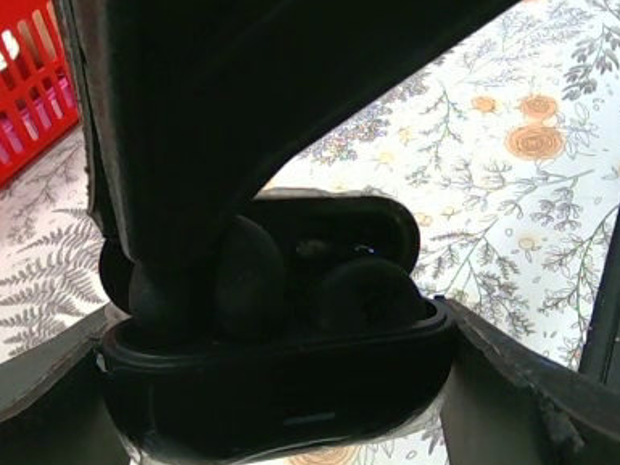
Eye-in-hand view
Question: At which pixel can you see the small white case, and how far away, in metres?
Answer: not in frame

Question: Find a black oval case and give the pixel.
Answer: <277, 404>

